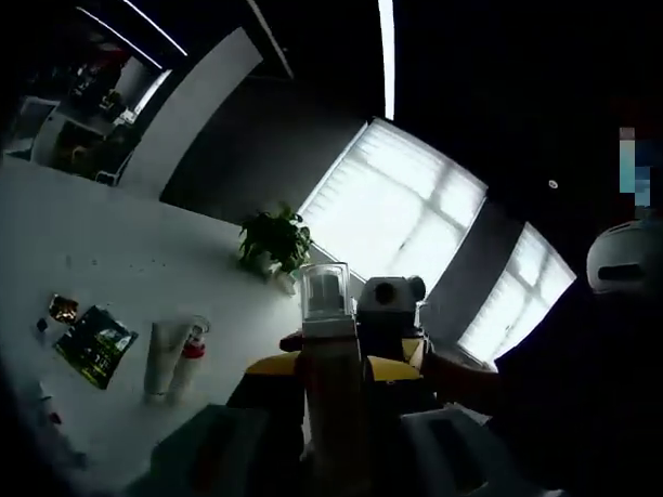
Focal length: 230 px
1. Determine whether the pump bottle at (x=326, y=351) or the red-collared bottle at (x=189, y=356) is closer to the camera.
the pump bottle
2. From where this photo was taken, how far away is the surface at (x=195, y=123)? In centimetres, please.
~218.3cm
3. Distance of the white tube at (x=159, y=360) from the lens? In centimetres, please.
~19.6cm
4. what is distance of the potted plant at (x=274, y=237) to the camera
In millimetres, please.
~1034mm
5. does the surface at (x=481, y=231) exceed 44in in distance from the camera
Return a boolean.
true
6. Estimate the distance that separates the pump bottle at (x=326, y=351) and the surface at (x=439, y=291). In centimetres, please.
~249.7cm
